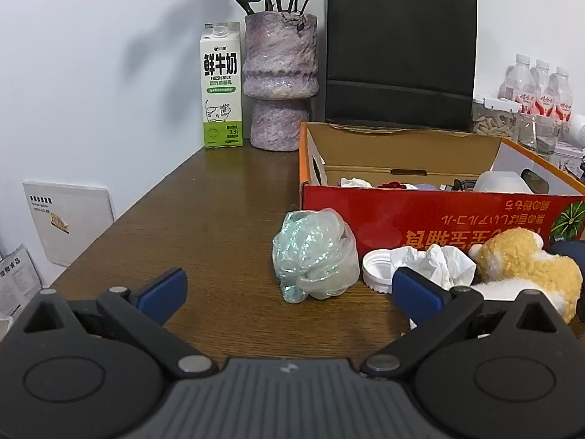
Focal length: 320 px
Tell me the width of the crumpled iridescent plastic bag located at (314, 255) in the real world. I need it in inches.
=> 2.3 in
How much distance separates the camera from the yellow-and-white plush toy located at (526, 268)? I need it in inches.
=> 6.8 in
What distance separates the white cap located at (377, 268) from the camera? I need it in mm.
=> 241 mm
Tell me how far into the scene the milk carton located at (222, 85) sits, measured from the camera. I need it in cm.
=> 55.1 cm
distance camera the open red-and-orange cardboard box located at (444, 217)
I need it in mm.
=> 248 mm
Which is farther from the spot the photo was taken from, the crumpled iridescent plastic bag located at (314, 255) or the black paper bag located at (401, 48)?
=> the black paper bag
